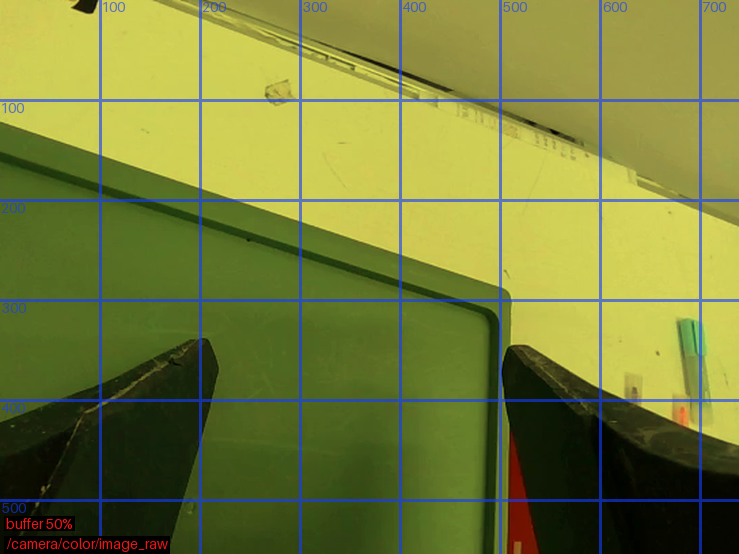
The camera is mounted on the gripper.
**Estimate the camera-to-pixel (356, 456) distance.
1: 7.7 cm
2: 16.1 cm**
2

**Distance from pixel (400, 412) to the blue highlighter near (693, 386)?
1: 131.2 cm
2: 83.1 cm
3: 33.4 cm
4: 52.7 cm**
4

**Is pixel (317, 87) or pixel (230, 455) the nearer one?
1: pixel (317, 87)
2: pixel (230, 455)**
2

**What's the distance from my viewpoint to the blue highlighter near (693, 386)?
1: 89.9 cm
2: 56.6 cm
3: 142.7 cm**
2

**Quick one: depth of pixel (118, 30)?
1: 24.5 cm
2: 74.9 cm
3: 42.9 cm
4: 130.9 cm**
3

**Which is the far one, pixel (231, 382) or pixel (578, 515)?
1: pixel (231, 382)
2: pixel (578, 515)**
1

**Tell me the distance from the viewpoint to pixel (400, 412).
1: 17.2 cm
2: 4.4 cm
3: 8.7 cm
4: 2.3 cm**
1

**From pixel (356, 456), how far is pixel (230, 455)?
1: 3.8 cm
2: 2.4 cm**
1

